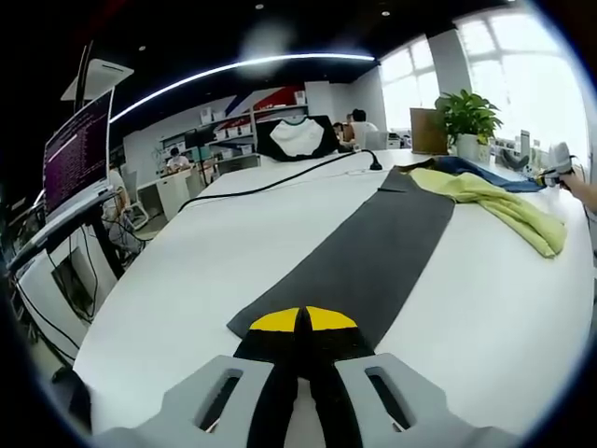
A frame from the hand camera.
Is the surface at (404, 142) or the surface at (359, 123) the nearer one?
The surface at (359, 123).
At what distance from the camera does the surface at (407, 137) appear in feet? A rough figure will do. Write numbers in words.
Ten feet.
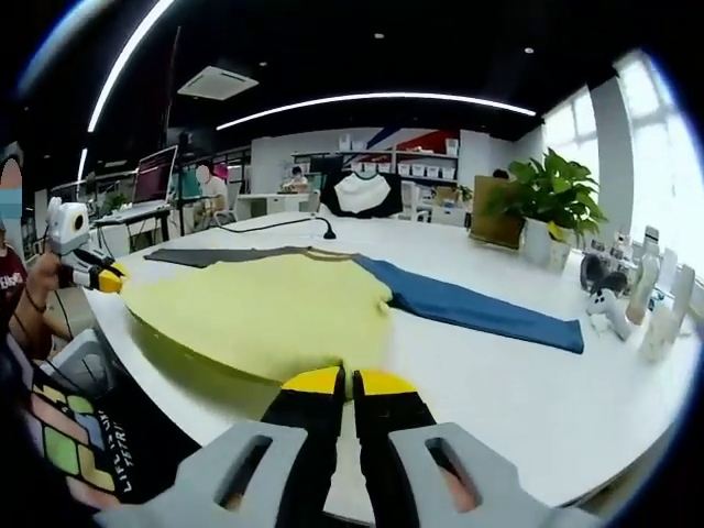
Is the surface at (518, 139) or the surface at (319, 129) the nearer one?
The surface at (518, 139).
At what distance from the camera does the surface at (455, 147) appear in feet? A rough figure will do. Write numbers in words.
Fourteen feet.
